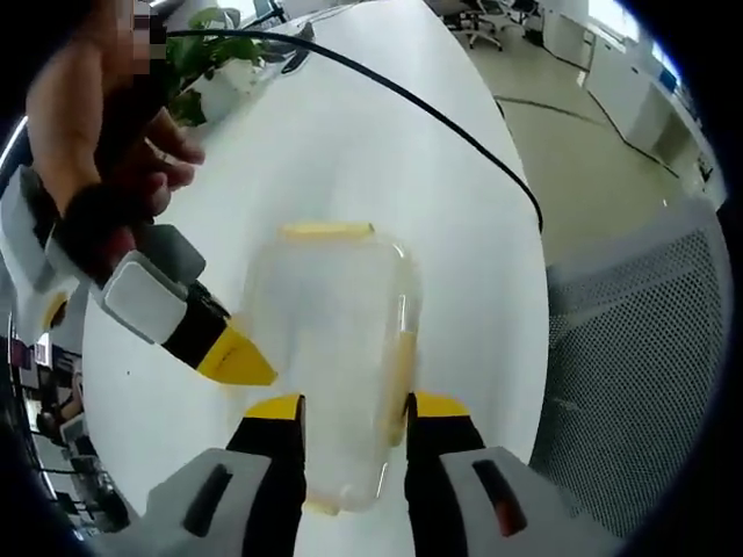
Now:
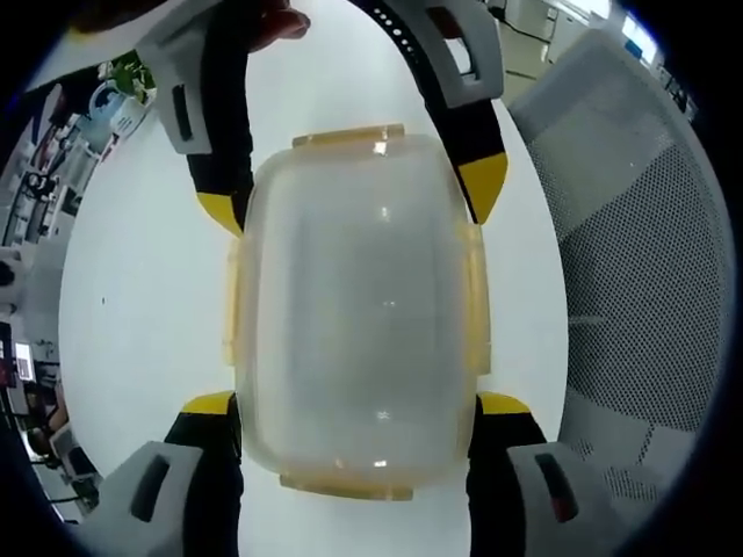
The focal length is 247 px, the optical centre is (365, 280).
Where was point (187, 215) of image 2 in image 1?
hidden
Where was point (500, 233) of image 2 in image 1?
hidden
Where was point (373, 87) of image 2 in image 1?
[385, 232]
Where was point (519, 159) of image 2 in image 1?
[532, 367]
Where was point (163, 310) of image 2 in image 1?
[187, 422]
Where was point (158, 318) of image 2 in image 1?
[183, 426]
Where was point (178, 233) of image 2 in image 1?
hidden
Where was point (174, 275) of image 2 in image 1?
[194, 402]
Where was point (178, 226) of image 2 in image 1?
hidden
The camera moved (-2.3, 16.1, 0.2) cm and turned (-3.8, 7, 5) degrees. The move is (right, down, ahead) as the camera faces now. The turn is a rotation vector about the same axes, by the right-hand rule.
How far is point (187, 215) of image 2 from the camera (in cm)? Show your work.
Match in image 1: hidden, so can't triangulate
Estimated depth ≈ 21.8 cm
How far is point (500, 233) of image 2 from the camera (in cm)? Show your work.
Match in image 1: hidden, so can't triangulate
Estimated depth ≈ 16.4 cm
